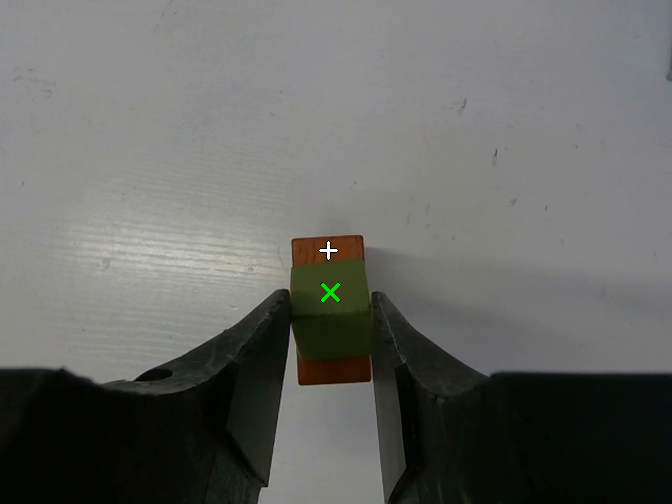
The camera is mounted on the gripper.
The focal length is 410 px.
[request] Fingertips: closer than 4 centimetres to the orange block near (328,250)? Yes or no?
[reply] Yes
